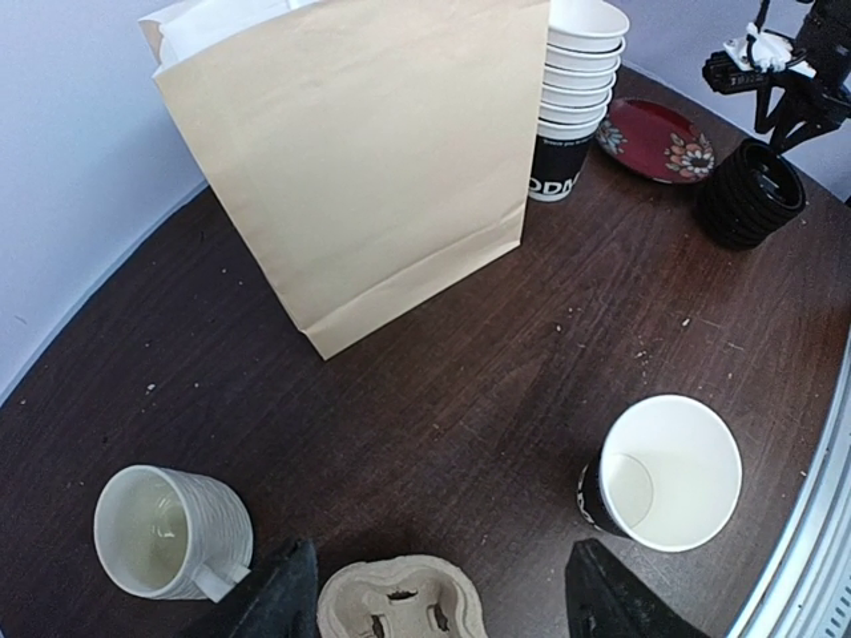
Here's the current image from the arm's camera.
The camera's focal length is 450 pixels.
how much up/down does the arm need to go, in the gripper's frame, to face the top cup at (583, 25) straight on Up 18.7 centimeters
Is it a move to the right to line the TCP up with the top cup at (583, 25)? Write 1 for yes and 0 for no. 1
Is the top cup at (583, 25) still farther away than 22 centimeters along the line the tool tip is pointing? Write 1 for yes and 0 for no. 1
